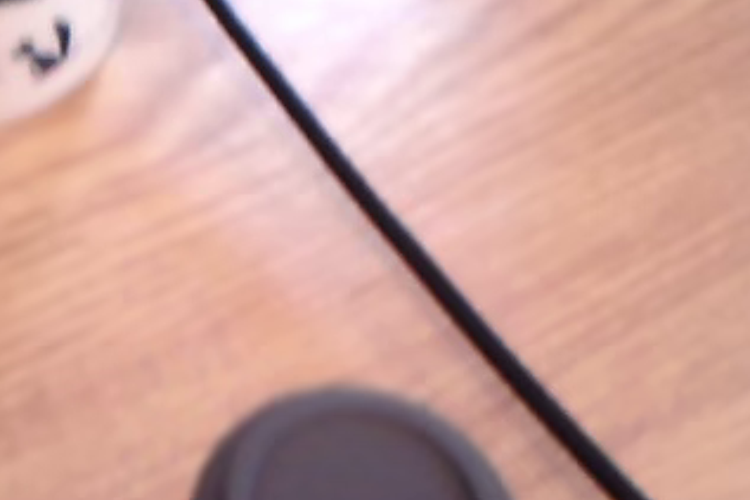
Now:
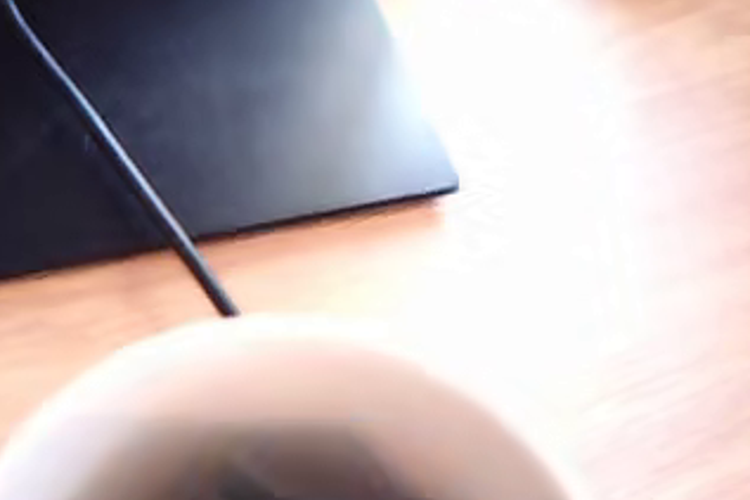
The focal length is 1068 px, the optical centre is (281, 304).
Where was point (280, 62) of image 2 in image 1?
out of view
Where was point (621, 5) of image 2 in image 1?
out of view
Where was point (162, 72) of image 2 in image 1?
out of view
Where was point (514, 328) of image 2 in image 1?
out of view
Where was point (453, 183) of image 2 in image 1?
out of view
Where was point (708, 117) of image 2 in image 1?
out of view
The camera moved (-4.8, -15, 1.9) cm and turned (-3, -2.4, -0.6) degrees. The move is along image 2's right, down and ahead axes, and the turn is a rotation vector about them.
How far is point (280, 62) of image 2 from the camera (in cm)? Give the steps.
In image 1: out of view, so can't triangulate
Depth ≈ 28.2 cm
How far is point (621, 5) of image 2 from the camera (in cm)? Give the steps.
In image 1: out of view, so can't triangulate
Depth ≈ 32.2 cm
